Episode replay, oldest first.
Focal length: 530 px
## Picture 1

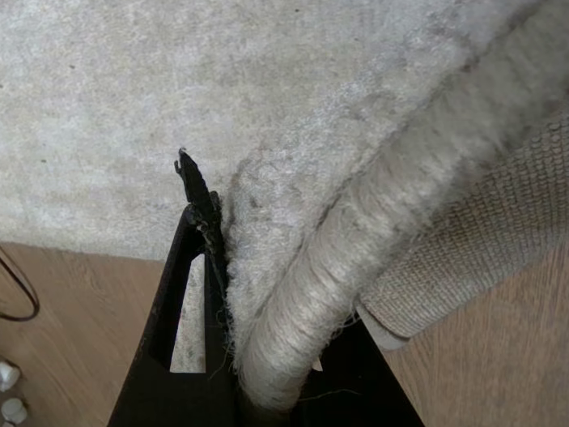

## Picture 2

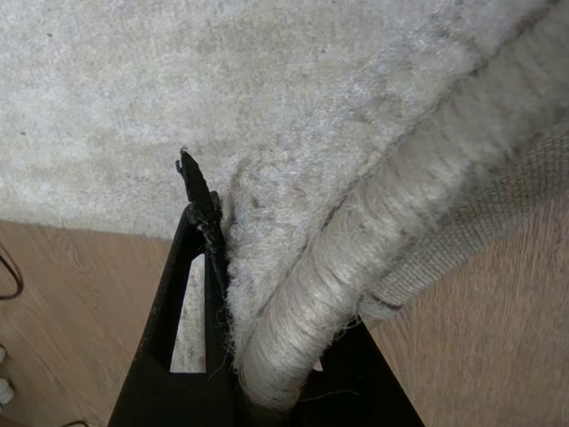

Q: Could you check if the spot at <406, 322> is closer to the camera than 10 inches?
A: no
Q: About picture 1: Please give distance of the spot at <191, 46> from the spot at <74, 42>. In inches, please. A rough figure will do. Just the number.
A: 4
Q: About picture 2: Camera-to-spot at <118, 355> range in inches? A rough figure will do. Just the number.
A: 30
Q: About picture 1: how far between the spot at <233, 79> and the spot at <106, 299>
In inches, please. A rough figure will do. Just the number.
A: 15
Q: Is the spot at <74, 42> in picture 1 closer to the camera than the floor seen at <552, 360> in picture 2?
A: yes
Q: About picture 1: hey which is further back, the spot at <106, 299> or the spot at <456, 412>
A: spot at <106, 299>
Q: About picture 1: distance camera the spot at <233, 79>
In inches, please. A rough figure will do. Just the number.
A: 15
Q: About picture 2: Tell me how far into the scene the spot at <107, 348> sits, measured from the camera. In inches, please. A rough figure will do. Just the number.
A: 30
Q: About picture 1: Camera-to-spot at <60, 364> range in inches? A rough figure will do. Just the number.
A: 33
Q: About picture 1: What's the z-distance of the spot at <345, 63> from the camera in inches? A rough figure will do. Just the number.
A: 14
